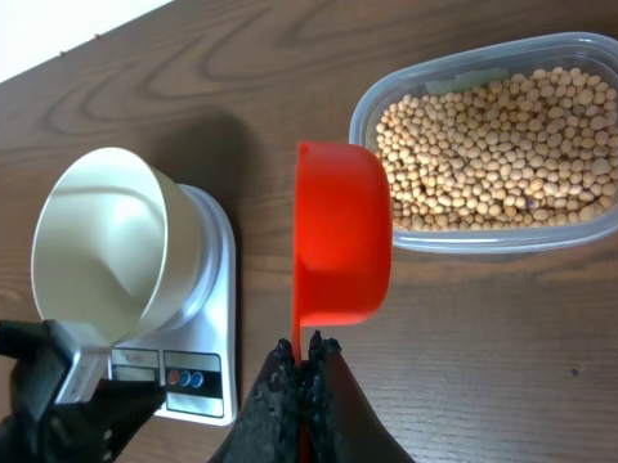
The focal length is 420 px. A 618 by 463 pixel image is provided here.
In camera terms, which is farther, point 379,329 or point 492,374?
point 379,329

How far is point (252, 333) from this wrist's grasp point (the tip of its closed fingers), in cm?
28.5

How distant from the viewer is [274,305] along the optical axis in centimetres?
36.5

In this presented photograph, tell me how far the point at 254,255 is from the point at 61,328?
0.549 feet

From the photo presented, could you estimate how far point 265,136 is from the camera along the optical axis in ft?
1.303

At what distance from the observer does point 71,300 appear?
0.363 m

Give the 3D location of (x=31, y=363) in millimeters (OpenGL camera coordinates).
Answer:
(-177, -84, -257)

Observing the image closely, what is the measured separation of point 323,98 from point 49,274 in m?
0.294

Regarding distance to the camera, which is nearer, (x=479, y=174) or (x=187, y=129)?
(x=479, y=174)

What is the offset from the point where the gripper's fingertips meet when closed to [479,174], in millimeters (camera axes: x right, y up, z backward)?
(107, 69, -161)

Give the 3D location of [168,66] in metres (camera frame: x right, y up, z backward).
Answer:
(-0.163, 0.191, -0.473)

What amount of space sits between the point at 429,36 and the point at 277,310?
0.260 metres

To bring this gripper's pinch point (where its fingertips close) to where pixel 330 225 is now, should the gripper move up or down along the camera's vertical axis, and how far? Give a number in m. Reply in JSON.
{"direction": "up", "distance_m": 0.036}

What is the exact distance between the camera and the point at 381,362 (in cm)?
31.8

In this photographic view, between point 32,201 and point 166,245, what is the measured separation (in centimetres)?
38.2

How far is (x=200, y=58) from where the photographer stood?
452 millimetres

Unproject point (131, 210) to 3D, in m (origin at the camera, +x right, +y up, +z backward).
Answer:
(-0.173, 0.021, -0.400)

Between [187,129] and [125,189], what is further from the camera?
[187,129]

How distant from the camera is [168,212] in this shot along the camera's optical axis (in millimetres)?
300

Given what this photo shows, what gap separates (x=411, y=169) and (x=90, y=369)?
0.244 metres

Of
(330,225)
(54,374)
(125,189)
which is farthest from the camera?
(125,189)

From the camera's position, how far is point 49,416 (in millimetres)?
260

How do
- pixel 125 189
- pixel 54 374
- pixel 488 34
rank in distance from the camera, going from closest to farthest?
pixel 54 374 → pixel 488 34 → pixel 125 189

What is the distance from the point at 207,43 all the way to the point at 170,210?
24.1 centimetres

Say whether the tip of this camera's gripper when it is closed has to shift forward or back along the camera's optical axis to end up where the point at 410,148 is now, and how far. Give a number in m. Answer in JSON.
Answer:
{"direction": "forward", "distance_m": 0.181}

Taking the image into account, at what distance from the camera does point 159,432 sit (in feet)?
1.308

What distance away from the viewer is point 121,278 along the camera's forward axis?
0.399 meters
